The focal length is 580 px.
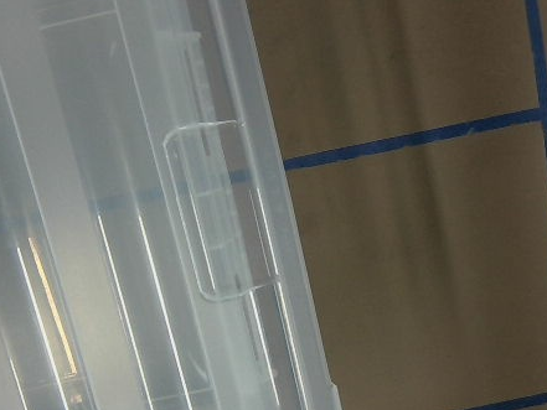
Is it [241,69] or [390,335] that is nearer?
[241,69]

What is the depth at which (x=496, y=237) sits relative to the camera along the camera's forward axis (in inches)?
18.44

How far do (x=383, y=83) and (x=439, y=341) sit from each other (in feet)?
0.714

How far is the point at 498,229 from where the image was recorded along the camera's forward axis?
1.535 ft

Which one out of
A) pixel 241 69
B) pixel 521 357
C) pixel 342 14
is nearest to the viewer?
pixel 241 69

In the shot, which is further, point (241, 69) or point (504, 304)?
point (504, 304)

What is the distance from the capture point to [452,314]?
18.70 inches

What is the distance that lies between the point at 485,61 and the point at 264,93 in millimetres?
252

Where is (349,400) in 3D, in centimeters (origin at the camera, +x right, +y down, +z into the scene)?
(6.4, 16.7, 48.2)

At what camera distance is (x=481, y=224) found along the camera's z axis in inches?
18.39

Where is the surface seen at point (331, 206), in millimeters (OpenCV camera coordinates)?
(47, 1, 464)

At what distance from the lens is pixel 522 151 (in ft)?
1.514

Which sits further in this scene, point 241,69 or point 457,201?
point 457,201

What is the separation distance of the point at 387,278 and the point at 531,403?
170 millimetres

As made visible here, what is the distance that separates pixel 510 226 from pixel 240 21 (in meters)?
0.305

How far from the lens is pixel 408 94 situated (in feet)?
1.496

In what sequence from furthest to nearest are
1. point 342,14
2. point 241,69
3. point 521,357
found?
point 521,357, point 342,14, point 241,69

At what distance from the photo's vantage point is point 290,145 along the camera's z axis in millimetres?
460

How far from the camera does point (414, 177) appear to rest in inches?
18.21

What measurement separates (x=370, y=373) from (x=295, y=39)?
279mm

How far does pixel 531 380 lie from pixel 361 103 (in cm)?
27.7

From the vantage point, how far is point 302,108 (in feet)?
1.502

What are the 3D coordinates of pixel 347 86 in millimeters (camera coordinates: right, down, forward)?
(58, -93, 455)
